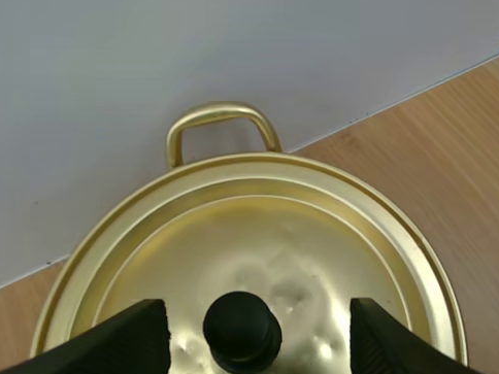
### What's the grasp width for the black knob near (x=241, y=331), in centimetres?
2.4

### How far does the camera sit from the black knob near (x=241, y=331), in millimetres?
137

